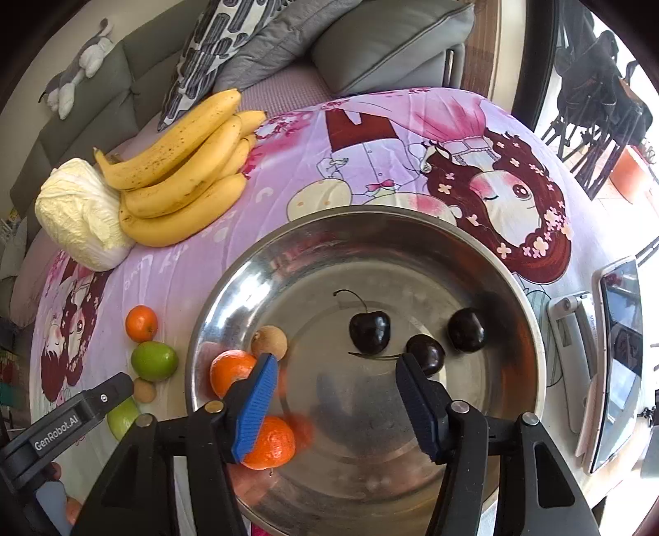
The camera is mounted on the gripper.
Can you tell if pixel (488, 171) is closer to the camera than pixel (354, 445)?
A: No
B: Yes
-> A
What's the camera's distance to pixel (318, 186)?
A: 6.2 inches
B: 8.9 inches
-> B
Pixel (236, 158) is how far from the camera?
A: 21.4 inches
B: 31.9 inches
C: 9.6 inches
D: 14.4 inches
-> C
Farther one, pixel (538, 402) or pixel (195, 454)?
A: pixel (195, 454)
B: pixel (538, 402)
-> B
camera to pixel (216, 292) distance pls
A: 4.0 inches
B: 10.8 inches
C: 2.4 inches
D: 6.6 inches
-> D
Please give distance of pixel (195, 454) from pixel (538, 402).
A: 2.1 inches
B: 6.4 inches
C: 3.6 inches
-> B
